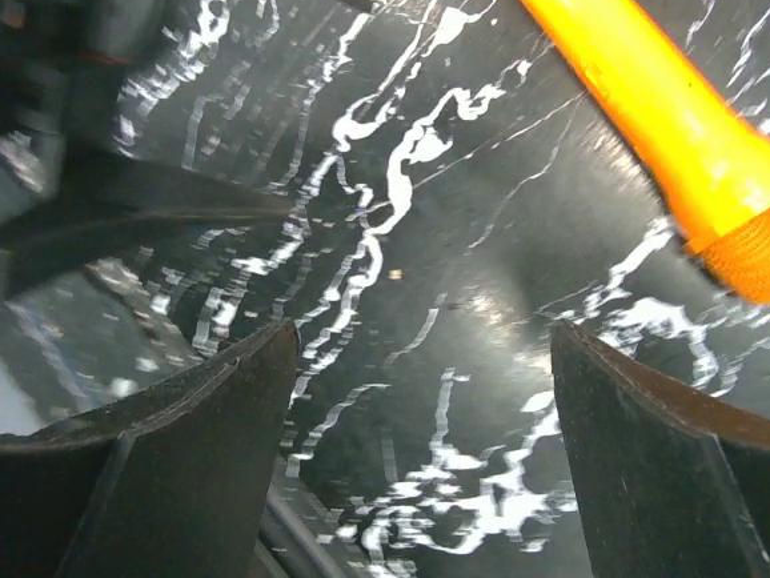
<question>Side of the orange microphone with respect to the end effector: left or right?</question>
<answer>right</answer>
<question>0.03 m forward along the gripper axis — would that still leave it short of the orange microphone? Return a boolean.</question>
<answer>true</answer>
